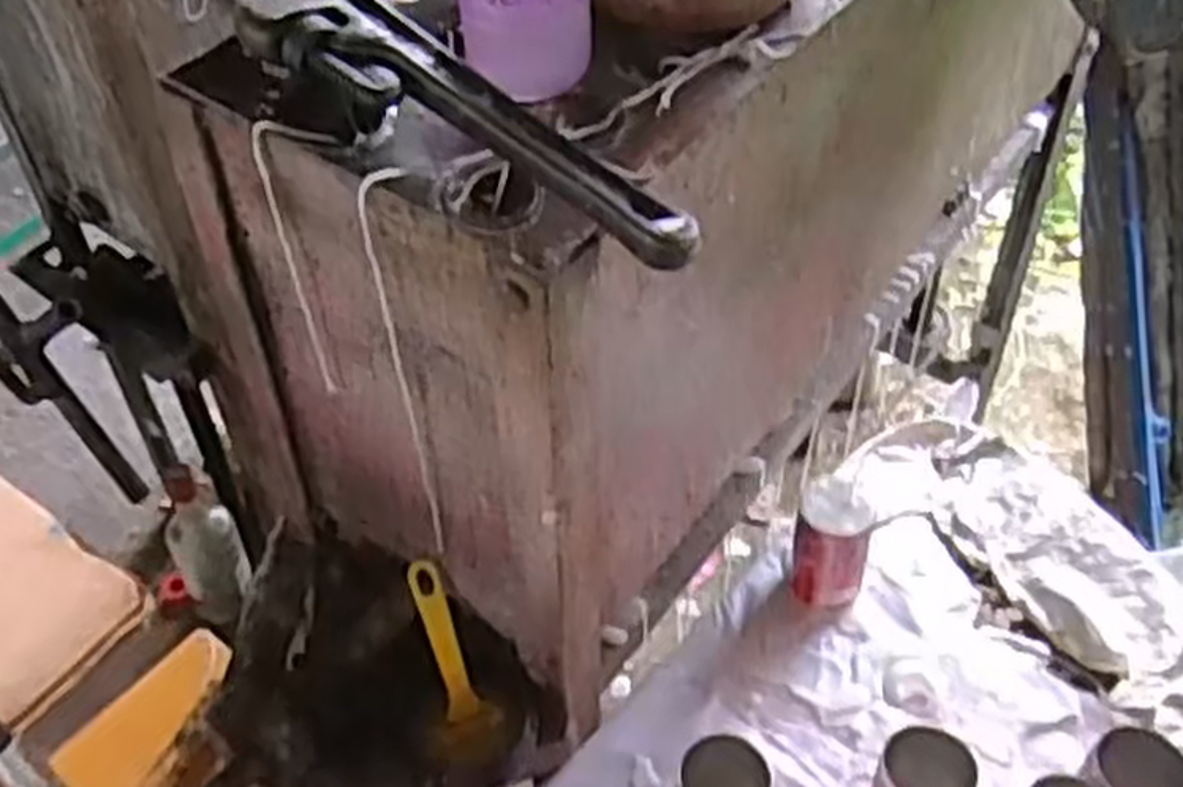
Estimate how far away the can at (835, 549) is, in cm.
82.9
